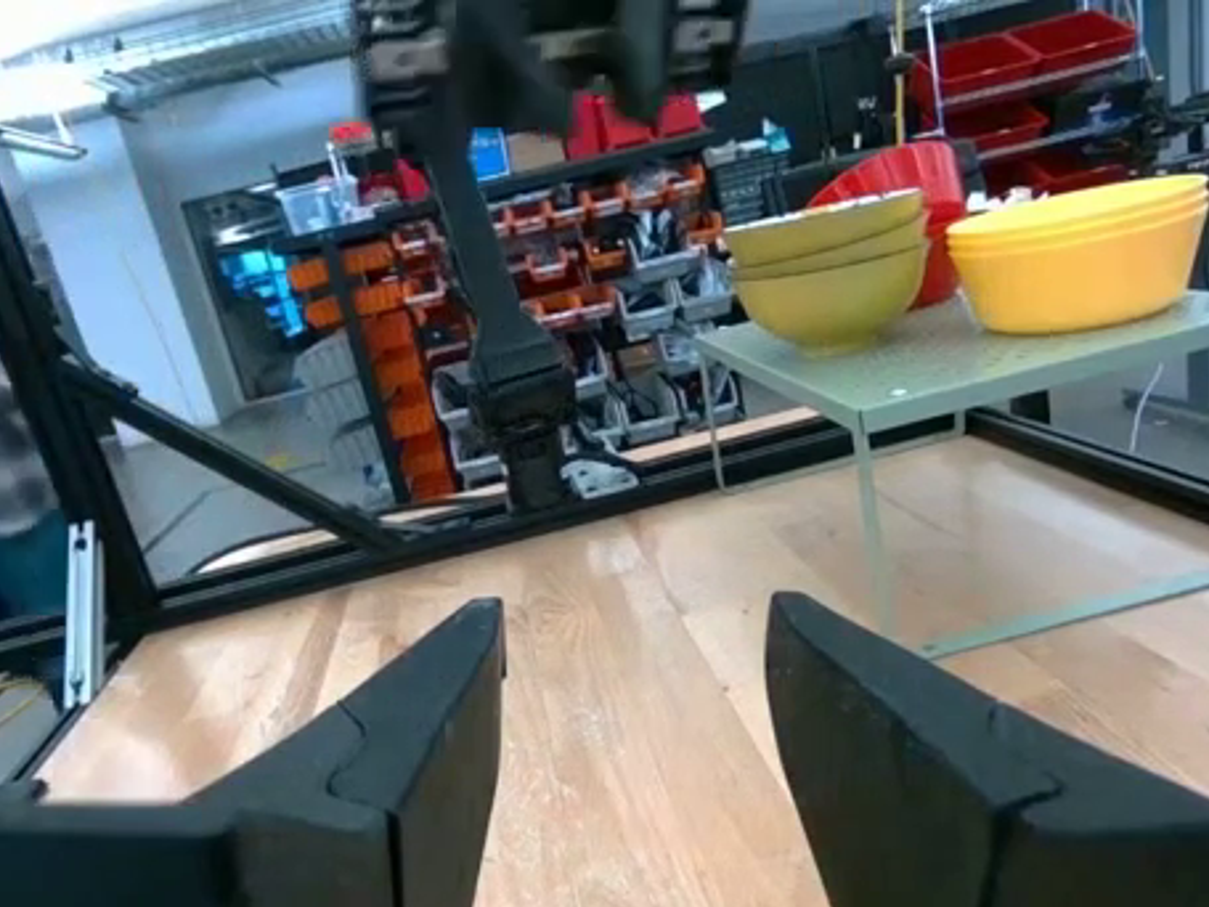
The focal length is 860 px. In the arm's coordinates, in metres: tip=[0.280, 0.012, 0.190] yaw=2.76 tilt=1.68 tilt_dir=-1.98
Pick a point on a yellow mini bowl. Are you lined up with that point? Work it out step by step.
Yellow mini bowl: pixel (1091, 282)
Spot straight below the gripper: below the picture
Error right in the picture ≈ 0.248 m
Error up in the picture ≈ 0.312 m
Picture right, in the arm's axes = (cos(yaw), sin(yaw)) = (cos(2.76), sin(2.76)) = (-0.928, 0.372)
Picture up, in the arm's axes = (-sin(yaw), cos(yaw)) = (-0.372, -0.928)
Move = error right * picture right + error up * picture up = 0.248 * (-0.928, 0.372) + 0.312 * (-0.372, -0.928) = (-0.346, -0.197) m
Goal = tip + move = (0.280, 0.012) + (-0.346, -0.197) = (-0.066, -0.185) m
Length of the move = sqrt((-0.346)^2 + (-0.197)^2) = 0.398 m
Lined up (within 0.02 m)? 0.398 >= 0.02, so no
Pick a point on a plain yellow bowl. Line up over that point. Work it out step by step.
Plain yellow bowl: pixel (825, 308)
Spot straight below the gripper: below the picture
Error right in the picture ≈ 0.149 m
Error up in the picture ≈ 0.395 m
Picture right, in the arm's axes = (cos(yaw), sin(yaw)) = (cos(2.76), sin(2.76)) = (-0.928, 0.372)
Picture up, in the arm's axes = (-sin(yaw), cos(yaw)) = (-0.372, -0.928)
Move = error right * picture right + error up * picture up = 0.149 * (-0.928, 0.372) + 0.395 * (-0.372, -0.928) = (-0.285, -0.311) m
Goal = tip + move = (0.280, 0.012) + (-0.285, -0.311) = (-0.005, -0.299) m
Length of the move = sqrt((-0.285)^2 + (-0.311)^2) = 0.422 m
Lined up before moving (within 0.02 m)? 0.422 >= 0.02, so no
